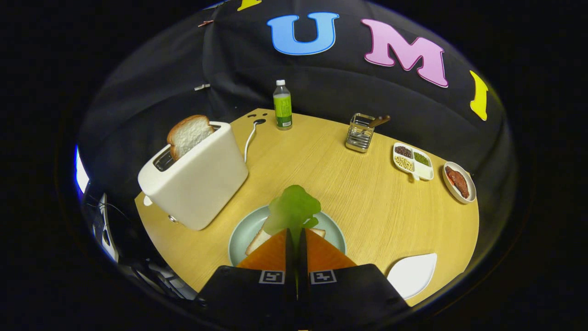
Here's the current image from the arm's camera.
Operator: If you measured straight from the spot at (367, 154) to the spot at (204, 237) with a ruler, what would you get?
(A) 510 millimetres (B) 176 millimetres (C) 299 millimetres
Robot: A
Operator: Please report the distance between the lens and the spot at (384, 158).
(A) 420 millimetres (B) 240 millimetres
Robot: A
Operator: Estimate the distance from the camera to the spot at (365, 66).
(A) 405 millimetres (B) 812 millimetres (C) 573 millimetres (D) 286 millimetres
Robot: A
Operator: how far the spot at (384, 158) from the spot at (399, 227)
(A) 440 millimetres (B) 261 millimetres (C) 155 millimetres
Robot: B
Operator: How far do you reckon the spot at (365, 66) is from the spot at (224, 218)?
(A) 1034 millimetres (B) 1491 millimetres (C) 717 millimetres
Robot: C
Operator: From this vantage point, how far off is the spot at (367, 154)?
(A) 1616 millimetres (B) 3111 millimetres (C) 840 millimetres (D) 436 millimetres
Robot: D
